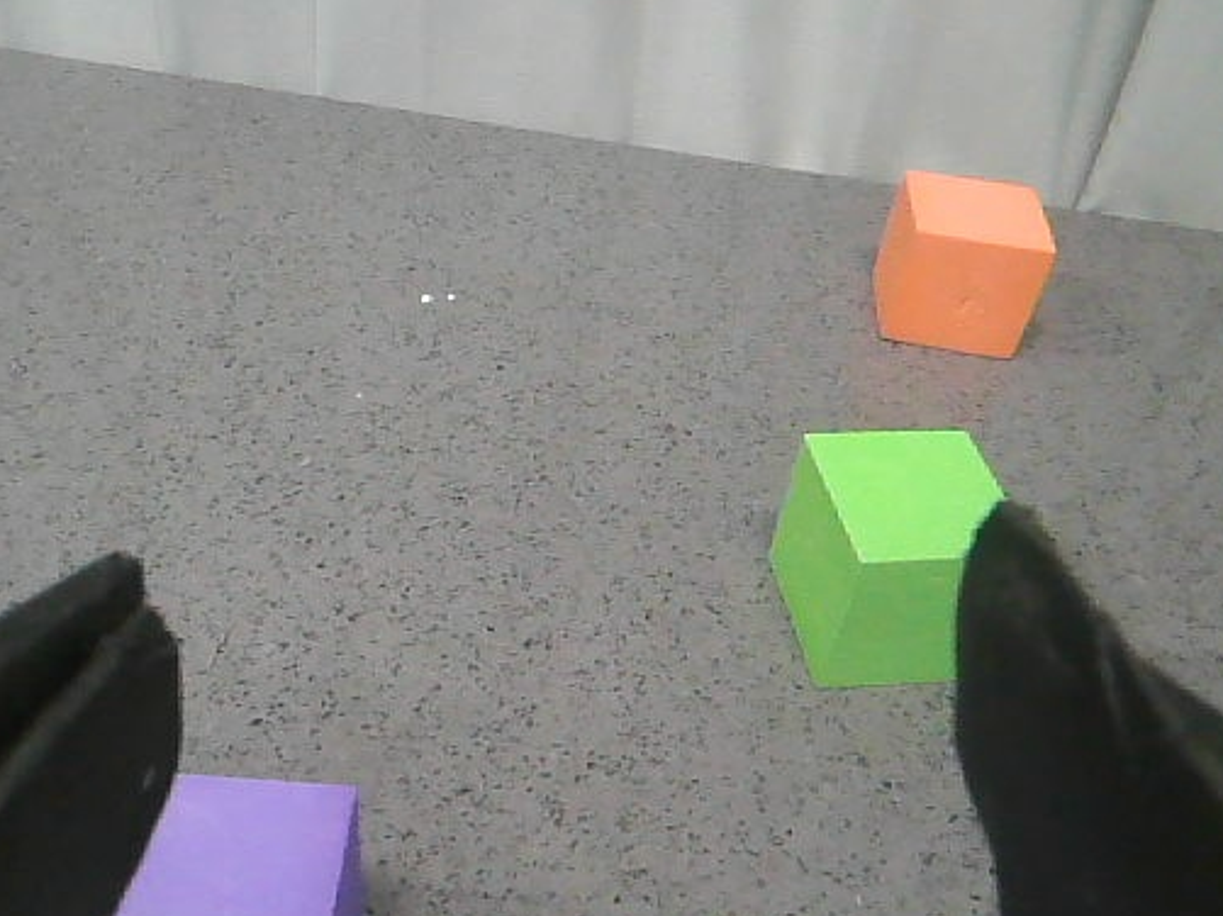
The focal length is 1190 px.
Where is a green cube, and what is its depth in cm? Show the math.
Pixel: (883, 510)
Endpoints: (888, 432), (888, 683)
Size in the image = 683 - 432 = 251 px
True size ~ 8.4 cm
Depth = focal length * true size / size in the image = 1190 * 8.4 / 251 = 39.8 cm
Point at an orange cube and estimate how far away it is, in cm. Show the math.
Pixel: (965, 259)
Endpoints: (950, 349), (979, 179)
Size in the image = sqrt((979 - 950)**2 + (349 - 179)**2) = 172 px
True size ~ 8.2 cm
Depth = focal length * true size / size in the image = 1190 * 8.2 / 172 = 56.7 cm
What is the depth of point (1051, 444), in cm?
52.0
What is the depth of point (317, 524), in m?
0.44
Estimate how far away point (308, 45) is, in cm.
68.5
